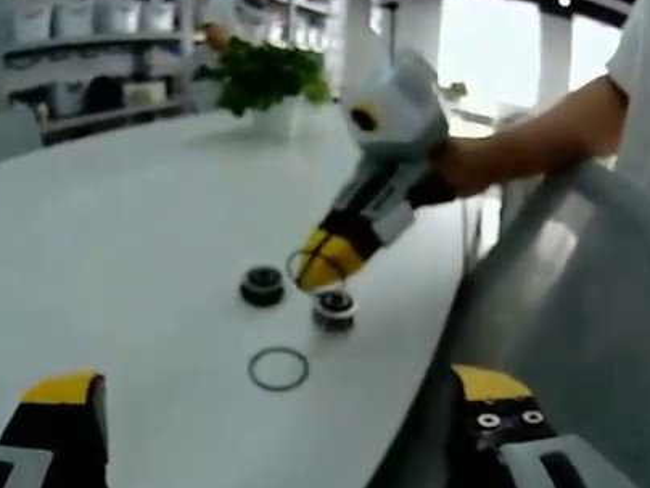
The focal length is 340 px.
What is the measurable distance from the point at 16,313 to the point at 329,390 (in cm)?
30.8

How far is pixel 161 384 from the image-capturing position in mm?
218

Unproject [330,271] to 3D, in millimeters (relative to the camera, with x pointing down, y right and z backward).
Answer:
(20, 4, -248)

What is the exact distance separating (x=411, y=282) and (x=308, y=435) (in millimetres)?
215

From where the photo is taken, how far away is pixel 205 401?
0.701 feet

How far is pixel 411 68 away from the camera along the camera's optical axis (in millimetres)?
217

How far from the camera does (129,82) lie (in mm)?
2275

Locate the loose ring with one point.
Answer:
[277,371]

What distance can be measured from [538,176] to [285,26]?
3.69 m

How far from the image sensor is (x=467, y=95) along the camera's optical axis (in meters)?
3.94

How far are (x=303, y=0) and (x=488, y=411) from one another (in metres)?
4.01

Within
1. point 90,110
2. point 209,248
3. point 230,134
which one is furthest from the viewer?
point 90,110

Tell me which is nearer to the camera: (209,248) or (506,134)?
(506,134)

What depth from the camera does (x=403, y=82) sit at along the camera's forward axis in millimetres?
225

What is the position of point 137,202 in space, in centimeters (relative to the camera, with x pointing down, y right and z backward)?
(-6.5, -30.2, -49.4)

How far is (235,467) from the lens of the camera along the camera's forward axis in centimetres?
17.3

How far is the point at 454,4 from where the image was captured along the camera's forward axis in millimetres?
3835

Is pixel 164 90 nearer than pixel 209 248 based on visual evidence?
No
